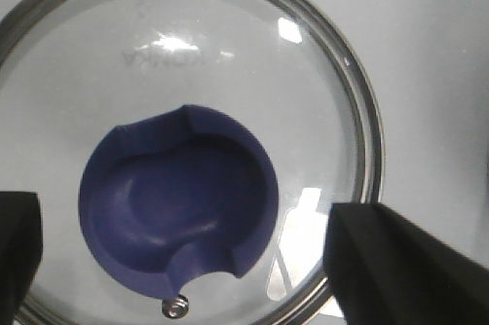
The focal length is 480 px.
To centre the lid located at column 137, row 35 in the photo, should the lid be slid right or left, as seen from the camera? Right.
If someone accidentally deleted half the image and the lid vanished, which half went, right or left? Left.
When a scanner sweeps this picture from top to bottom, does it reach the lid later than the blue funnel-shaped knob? No.
